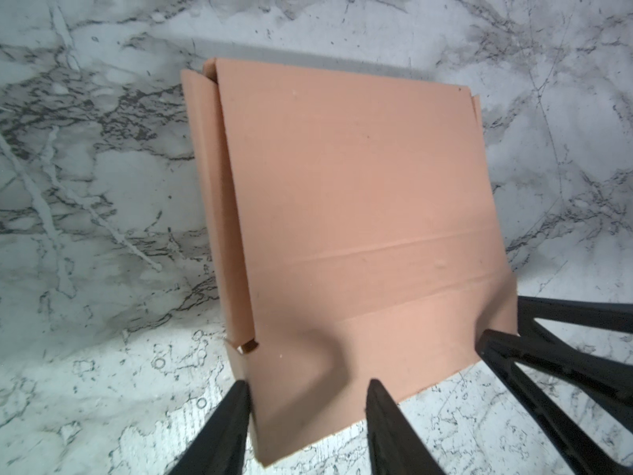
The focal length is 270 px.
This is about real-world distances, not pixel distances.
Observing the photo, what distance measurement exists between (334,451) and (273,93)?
0.193 meters

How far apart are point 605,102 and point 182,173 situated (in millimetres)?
393

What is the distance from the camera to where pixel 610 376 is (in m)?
0.099

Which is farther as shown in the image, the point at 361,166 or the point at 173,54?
the point at 173,54

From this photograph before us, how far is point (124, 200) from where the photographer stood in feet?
0.436

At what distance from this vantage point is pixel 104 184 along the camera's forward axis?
13.0 cm

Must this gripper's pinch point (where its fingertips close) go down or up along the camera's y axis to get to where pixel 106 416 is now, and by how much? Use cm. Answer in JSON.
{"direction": "down", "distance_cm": 3.0}

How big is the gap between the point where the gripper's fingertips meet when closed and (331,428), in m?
0.020

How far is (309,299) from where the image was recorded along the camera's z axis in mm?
99

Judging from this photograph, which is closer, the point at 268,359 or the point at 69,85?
the point at 268,359

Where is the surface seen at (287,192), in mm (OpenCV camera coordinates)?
(-11, -16, 102)

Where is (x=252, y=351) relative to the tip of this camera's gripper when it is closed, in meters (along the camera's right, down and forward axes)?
(-0.018, -0.017, -0.004)

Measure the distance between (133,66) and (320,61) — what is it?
0.350 ft

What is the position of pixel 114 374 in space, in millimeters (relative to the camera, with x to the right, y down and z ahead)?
(-102, 64, 128)

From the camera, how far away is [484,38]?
0.223 meters

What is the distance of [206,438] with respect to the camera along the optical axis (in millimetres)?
64

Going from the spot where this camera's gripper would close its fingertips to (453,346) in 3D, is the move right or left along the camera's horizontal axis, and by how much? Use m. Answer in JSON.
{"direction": "right", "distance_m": 0.070}

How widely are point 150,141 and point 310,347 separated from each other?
0.418ft

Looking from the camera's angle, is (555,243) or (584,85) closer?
(555,243)

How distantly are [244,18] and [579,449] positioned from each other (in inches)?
10.11

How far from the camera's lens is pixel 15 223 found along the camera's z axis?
118 millimetres

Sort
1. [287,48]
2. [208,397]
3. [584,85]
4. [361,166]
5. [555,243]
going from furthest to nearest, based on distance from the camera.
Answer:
[584,85] → [555,243] → [287,48] → [208,397] → [361,166]

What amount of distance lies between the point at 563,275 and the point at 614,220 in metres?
0.093

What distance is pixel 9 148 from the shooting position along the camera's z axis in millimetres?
118

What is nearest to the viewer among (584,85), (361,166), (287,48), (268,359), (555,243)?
(268,359)

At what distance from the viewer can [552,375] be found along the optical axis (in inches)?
4.51

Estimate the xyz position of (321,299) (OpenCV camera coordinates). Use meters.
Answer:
(0.002, 0.022, 0.101)
